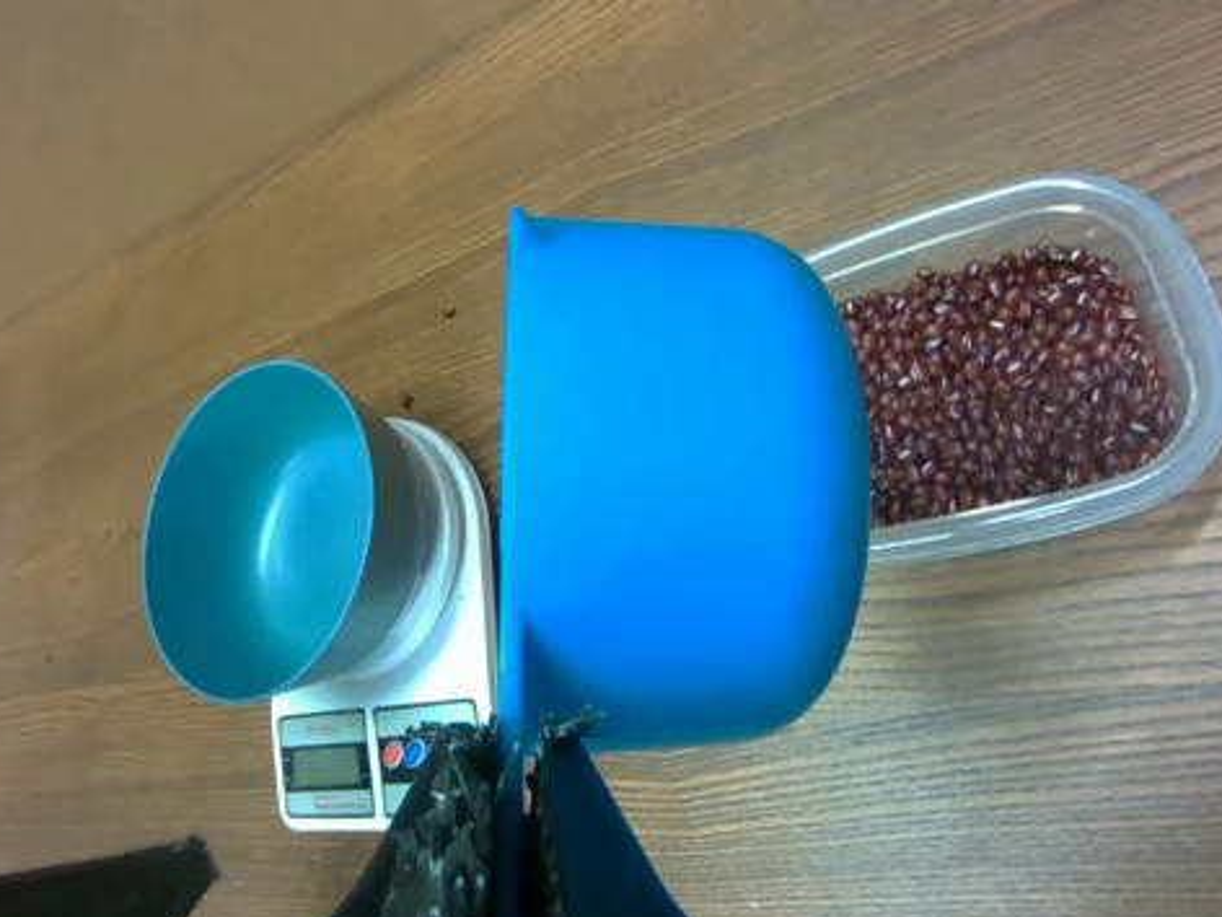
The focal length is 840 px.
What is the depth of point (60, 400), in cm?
73.3
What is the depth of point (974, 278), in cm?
30.4
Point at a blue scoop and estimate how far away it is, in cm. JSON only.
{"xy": [684, 405], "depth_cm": 9.4}
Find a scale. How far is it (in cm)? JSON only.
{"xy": [425, 682], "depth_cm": 42.6}
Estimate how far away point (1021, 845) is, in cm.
29.7
